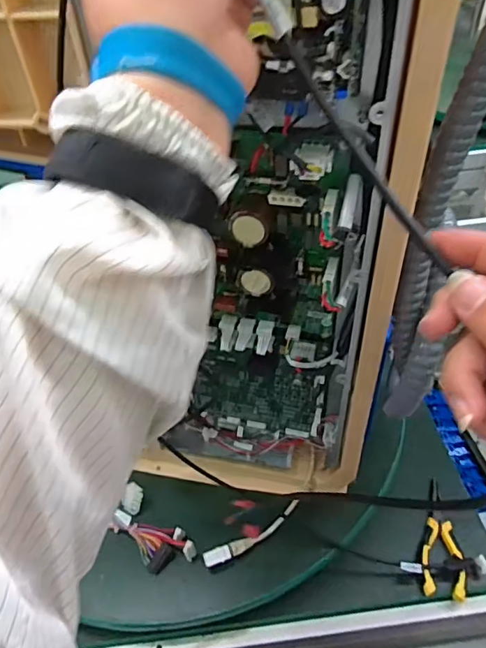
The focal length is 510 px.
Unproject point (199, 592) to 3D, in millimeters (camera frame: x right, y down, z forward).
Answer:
(-54, 328, 613)

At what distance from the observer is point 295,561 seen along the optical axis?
62.0 centimetres

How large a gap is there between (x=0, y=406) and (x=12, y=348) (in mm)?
22

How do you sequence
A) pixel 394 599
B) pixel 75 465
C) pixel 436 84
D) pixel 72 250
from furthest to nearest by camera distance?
pixel 394 599
pixel 436 84
pixel 75 465
pixel 72 250

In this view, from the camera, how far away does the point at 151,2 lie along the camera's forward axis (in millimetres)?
204

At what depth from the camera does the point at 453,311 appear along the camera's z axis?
0.248 m

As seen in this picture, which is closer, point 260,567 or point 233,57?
point 233,57

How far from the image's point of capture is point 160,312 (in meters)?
0.201

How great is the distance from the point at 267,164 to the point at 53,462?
29.0 cm

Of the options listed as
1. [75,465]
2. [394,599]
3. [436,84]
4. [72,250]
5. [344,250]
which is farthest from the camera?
[394,599]

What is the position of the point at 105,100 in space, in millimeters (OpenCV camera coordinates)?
(-53, -86, 194)

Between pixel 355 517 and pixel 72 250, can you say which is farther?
pixel 355 517

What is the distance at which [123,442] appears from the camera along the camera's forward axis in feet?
0.698

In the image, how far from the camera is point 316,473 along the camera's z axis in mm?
649

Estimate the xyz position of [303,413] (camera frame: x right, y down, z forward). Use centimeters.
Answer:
(7.3, 10.8, 61.3)

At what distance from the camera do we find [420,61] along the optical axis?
29.8 cm

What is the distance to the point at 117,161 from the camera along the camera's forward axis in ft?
0.645

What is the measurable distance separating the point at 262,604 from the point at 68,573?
1.543ft

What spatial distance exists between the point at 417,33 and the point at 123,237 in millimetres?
219

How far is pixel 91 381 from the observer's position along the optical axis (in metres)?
0.194

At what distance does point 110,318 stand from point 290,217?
0.858ft

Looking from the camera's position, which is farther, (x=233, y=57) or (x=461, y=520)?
(x=461, y=520)

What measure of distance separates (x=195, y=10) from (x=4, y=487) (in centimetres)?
20.2
